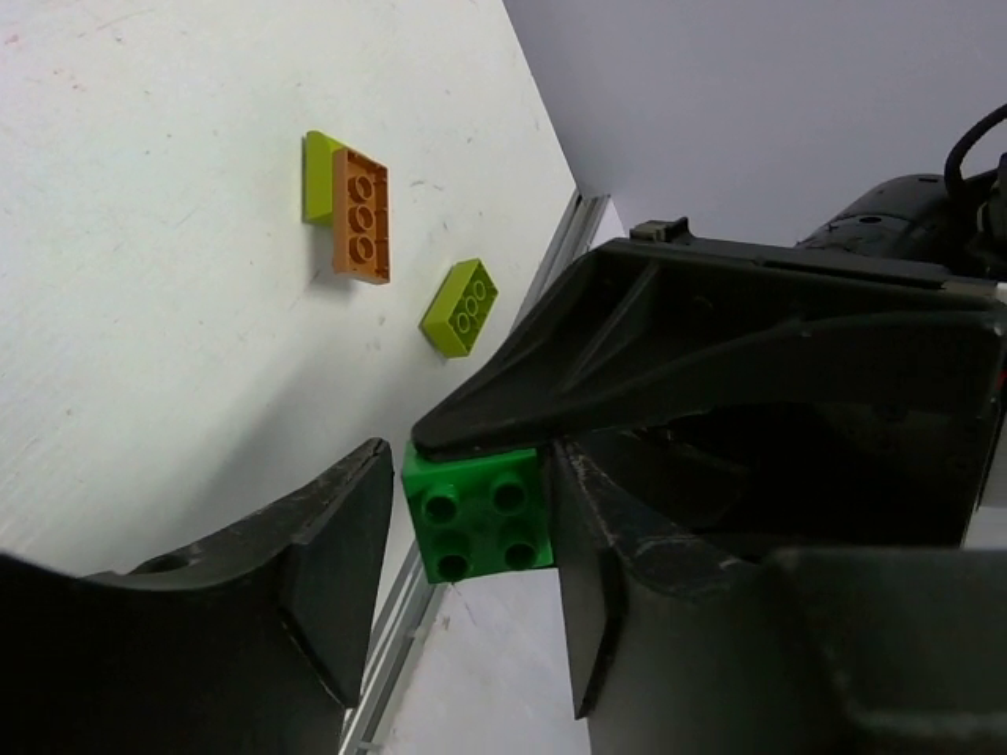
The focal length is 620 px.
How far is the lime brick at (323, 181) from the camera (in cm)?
31.3
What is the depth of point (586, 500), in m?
0.101
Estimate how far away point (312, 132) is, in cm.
31.9
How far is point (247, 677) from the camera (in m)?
0.066
